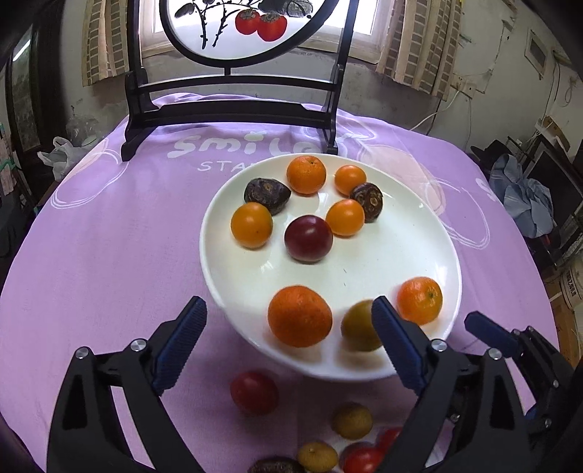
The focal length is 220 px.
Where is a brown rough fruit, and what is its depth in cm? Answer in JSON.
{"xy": [367, 194], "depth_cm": 22.5}
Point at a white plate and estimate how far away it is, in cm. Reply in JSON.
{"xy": [407, 242], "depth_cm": 23.1}
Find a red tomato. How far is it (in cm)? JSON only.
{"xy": [254, 391], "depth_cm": 11.4}
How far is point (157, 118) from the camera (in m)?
0.309
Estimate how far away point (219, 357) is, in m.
0.144
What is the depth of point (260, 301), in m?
0.170
